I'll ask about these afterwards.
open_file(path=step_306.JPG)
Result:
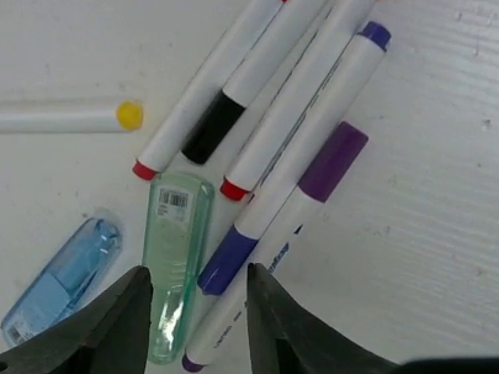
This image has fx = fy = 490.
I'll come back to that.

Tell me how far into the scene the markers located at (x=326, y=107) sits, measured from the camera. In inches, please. around 7.3 inches
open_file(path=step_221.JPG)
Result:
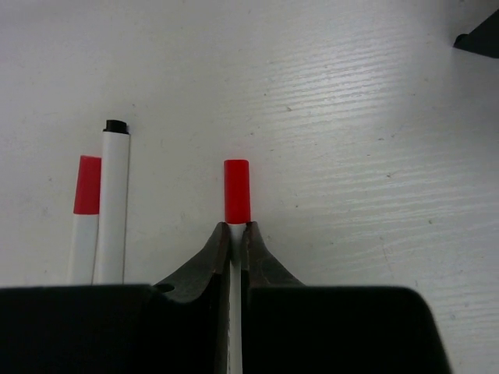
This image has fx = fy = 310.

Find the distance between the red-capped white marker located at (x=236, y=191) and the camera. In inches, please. around 5.8 inches
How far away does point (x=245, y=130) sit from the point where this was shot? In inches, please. around 6.0 inches
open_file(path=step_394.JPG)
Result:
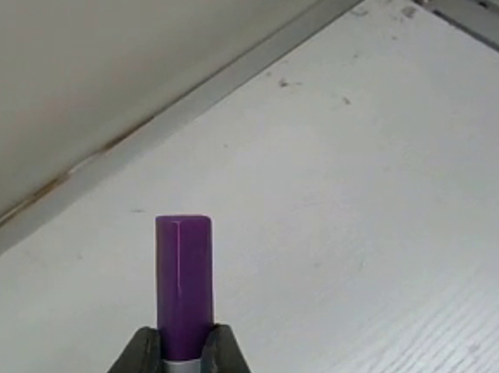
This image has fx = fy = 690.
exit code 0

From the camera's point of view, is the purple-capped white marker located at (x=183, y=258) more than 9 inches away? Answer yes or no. no
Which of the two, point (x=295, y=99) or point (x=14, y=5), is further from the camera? point (x=295, y=99)
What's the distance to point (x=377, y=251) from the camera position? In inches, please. around 14.8 inches
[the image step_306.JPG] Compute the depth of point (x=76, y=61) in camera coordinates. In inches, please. around 8.9 inches
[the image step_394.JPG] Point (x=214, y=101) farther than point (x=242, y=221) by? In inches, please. around 2.8 inches
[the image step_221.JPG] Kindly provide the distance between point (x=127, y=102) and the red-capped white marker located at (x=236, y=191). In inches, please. around 3.0 inches
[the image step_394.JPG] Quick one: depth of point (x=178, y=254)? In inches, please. around 5.6 inches
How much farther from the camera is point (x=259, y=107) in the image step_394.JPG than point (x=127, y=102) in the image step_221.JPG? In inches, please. 11.6 inches
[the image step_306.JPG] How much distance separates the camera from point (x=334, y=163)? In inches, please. around 7.3 inches
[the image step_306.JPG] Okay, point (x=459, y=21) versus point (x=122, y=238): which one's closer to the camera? point (x=459, y=21)
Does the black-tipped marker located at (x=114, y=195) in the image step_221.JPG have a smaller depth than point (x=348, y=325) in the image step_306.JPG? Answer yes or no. yes
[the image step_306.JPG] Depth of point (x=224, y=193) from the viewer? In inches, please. around 7.7 inches
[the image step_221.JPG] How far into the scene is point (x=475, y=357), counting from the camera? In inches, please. around 5.5 inches
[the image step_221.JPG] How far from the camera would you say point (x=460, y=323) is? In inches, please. around 5.5 inches
